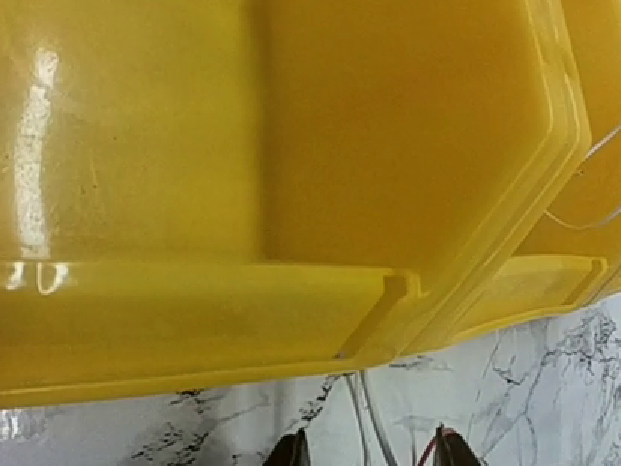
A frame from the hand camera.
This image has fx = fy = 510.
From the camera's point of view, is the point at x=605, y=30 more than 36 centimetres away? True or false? False
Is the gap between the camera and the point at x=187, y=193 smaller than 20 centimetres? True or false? True
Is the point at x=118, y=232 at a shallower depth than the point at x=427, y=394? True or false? True
